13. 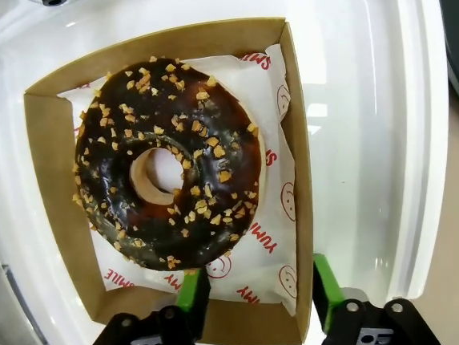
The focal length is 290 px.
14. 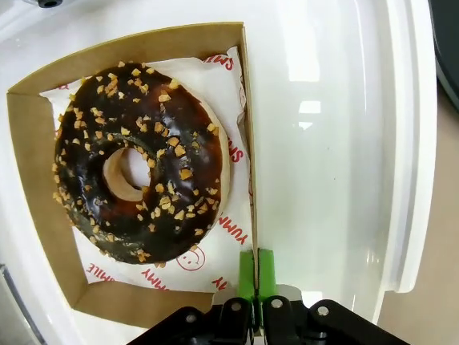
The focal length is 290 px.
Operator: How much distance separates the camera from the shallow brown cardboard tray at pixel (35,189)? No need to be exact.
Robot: Around 6 in
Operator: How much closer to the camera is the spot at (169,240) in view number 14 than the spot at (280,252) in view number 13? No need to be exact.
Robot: 1 in
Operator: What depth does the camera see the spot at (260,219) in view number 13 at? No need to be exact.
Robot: Around 6 in
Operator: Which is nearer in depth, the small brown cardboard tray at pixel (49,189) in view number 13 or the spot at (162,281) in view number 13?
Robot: The small brown cardboard tray at pixel (49,189) in view number 13
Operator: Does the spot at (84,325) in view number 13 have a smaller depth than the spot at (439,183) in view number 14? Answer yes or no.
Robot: No
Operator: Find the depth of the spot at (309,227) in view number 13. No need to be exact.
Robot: Around 4 in
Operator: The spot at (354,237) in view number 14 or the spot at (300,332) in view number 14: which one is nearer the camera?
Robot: The spot at (300,332) in view number 14
